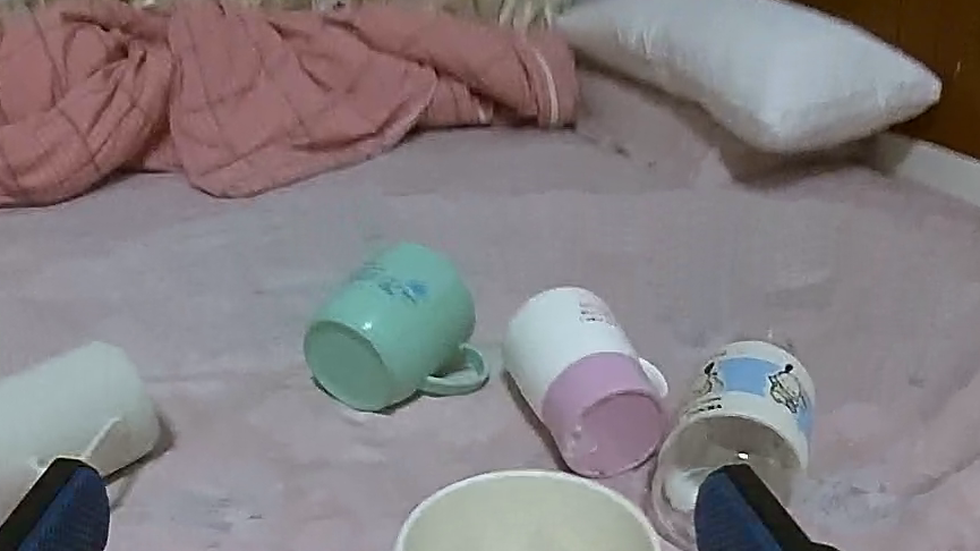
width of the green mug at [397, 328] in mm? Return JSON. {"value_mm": 116}
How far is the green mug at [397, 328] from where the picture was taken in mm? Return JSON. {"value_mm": 430}
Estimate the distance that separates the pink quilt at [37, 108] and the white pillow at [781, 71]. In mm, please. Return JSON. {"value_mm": 1055}
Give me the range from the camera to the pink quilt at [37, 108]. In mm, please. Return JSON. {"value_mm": 919}
